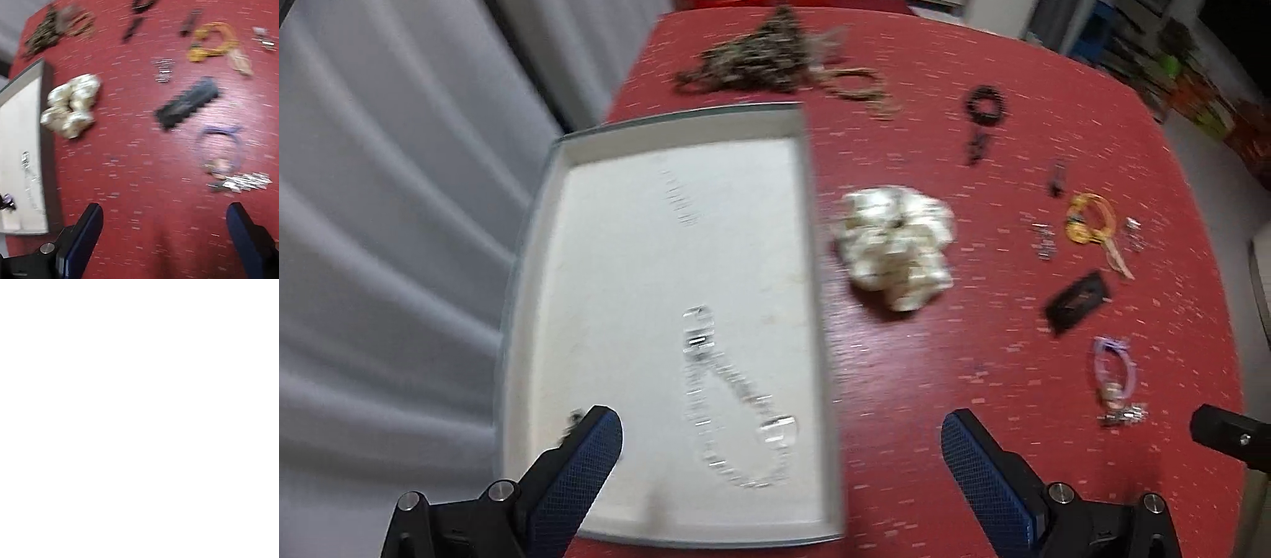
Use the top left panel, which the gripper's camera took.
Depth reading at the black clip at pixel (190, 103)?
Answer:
223 mm
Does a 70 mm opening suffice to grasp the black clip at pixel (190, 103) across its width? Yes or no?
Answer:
yes
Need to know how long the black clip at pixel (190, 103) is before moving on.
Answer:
80 mm
